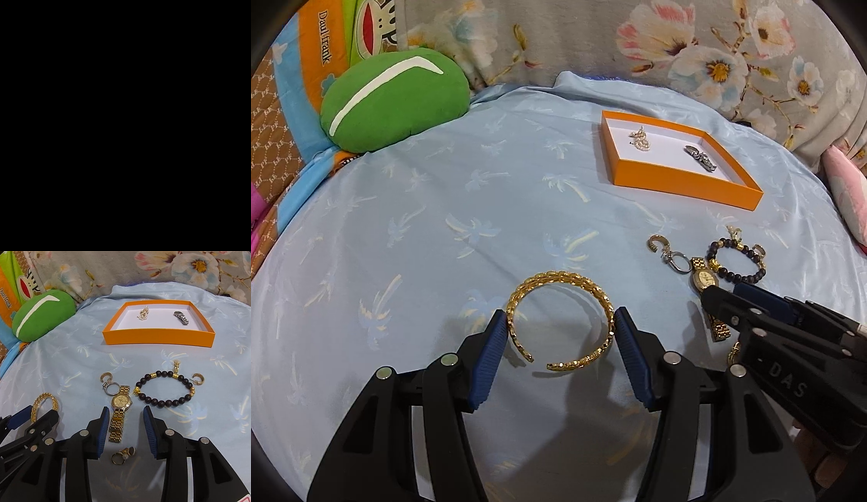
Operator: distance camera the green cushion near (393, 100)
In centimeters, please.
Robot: 30.4
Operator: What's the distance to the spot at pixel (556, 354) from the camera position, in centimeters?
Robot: 12.2
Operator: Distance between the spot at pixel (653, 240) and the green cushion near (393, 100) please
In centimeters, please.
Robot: 50.1
